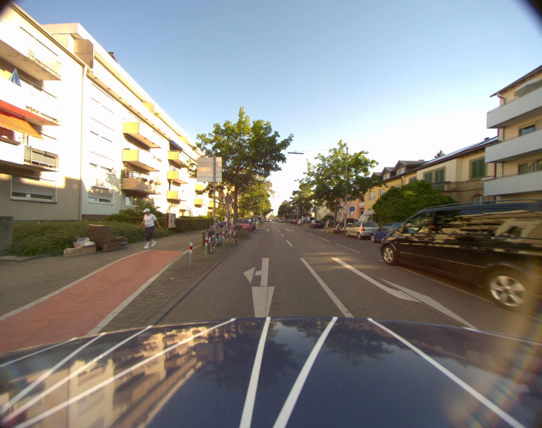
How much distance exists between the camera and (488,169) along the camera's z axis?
1733 centimetres

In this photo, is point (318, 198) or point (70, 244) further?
point (318, 198)

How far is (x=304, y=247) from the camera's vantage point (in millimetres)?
10738

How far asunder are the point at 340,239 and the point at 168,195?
75.3 ft

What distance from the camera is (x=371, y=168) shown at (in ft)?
69.4

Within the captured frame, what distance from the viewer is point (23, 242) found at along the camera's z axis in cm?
638

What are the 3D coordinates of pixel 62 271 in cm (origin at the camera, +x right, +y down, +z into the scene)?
(-560, 154, 520)

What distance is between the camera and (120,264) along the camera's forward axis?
6.17 metres

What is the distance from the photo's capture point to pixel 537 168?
568 inches

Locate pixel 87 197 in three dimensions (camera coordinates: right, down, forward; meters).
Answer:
(-14.24, -1.23, 15.18)

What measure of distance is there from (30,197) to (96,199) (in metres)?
4.38

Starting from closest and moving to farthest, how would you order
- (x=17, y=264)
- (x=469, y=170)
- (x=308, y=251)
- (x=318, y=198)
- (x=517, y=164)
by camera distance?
(x=17, y=264)
(x=308, y=251)
(x=517, y=164)
(x=469, y=170)
(x=318, y=198)

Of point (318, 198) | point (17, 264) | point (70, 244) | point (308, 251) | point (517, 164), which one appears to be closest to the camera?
point (17, 264)

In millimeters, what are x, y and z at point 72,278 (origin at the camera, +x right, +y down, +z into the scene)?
(-4801, 1574, 4674)

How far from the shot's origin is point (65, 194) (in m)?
13.5

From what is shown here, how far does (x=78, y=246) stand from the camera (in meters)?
6.77

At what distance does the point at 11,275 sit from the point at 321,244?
12.1 meters

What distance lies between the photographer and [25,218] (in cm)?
1128

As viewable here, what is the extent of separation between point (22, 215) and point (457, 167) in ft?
111

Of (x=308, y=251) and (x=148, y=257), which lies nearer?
(x=148, y=257)

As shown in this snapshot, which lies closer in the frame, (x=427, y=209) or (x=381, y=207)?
(x=427, y=209)

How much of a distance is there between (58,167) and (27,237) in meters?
7.63

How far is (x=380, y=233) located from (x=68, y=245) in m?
15.3
